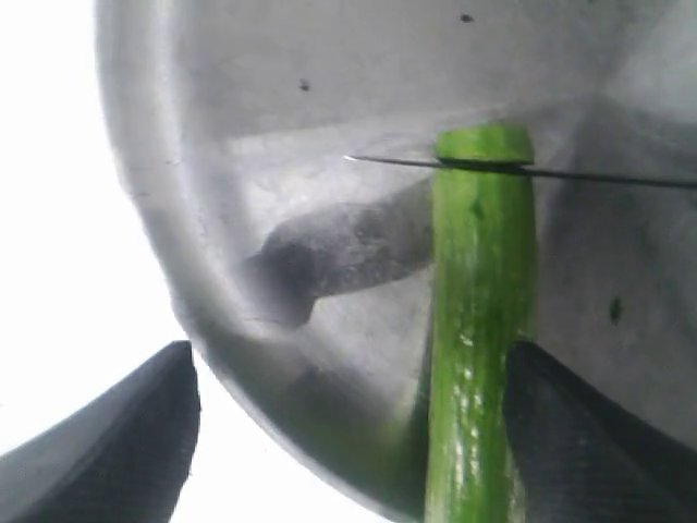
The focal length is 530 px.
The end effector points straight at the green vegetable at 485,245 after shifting 1 inch to the right and 1 inch up.
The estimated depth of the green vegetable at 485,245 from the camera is 5 inches.
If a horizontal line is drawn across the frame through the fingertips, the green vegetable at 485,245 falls above it.
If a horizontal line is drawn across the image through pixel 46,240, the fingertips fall below it.
